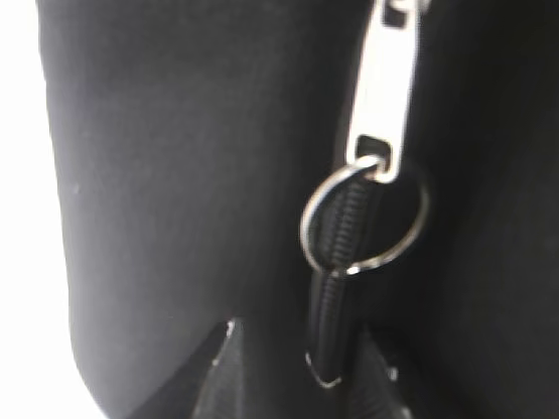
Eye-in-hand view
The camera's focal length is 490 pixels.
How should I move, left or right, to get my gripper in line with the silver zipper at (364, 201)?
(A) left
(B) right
B
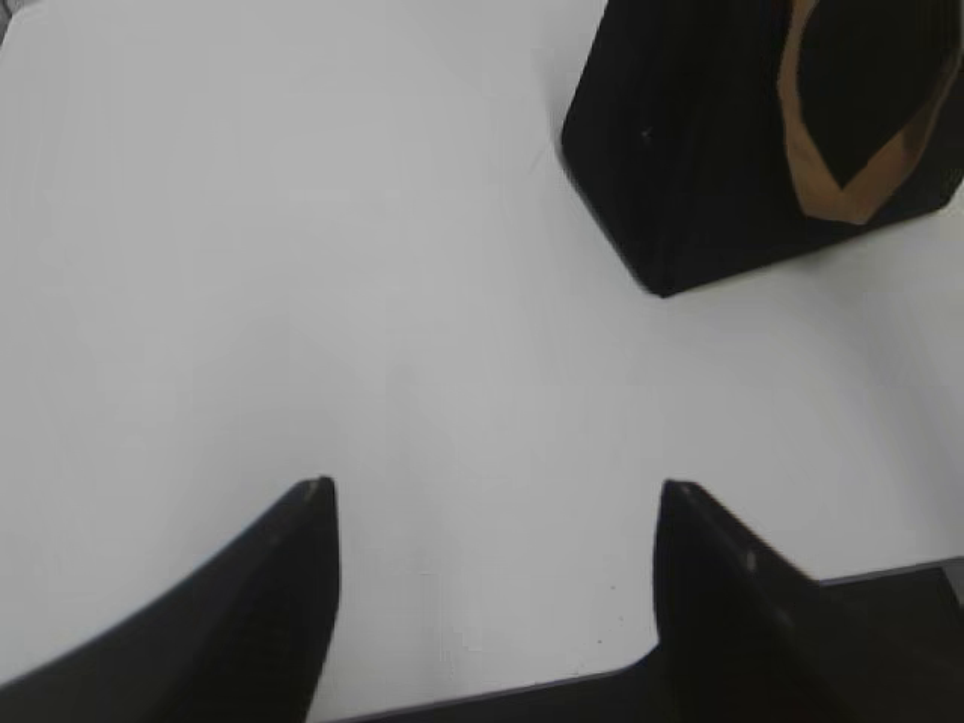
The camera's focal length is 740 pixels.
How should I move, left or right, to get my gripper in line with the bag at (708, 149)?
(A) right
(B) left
A
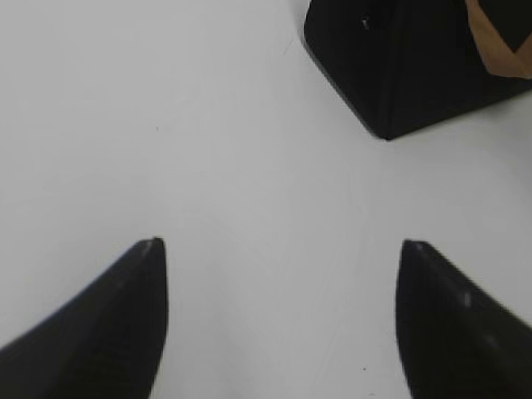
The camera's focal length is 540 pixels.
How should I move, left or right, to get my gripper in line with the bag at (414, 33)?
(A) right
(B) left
A
